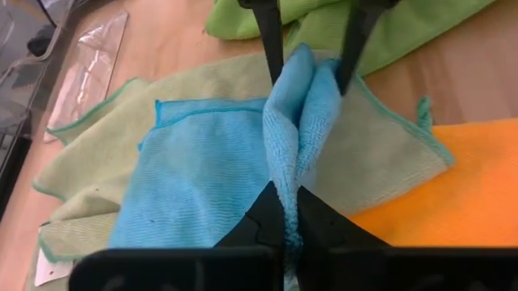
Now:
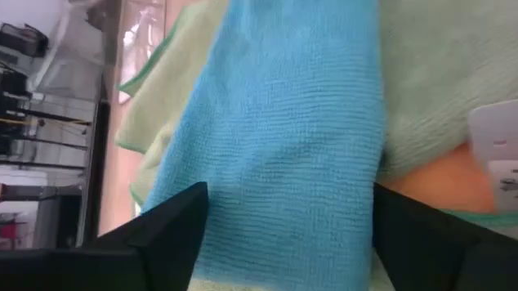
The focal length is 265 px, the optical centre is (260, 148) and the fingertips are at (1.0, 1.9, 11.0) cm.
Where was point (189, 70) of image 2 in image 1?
[124, 138]
